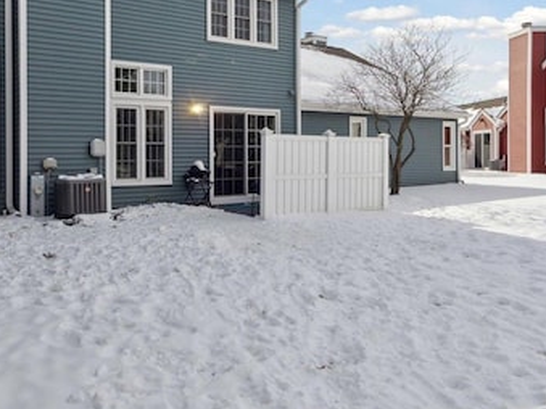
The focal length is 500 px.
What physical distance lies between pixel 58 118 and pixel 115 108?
135cm

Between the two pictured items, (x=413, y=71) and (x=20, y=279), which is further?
(x=413, y=71)

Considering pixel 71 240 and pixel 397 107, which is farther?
pixel 397 107

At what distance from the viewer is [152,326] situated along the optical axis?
3.86 metres

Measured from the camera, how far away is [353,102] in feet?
50.0

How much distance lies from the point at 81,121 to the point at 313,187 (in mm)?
4495

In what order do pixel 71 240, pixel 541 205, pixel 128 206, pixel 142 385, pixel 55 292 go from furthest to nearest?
pixel 541 205 > pixel 128 206 > pixel 71 240 > pixel 55 292 > pixel 142 385

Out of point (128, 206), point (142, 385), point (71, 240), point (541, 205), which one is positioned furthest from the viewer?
point (541, 205)

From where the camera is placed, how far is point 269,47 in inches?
463

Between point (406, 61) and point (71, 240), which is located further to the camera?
point (406, 61)

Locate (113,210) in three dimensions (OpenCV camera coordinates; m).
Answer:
(-3.04, 0.11, 9.23)

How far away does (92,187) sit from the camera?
8.40m

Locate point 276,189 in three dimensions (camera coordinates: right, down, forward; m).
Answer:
(0.03, -0.29, 9.15)

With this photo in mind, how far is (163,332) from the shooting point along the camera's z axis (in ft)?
12.3

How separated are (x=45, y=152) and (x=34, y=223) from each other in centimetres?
137

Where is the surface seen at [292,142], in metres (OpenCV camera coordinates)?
(0.32, -1.15, 9.23)

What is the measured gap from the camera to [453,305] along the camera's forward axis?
4856mm

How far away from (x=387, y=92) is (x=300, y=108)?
156 inches

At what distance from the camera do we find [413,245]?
7340mm

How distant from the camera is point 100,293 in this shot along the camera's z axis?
14.7 feet

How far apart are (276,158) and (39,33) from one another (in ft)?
15.5

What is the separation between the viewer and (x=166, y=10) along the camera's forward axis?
994 cm

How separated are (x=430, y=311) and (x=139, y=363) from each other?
102 inches
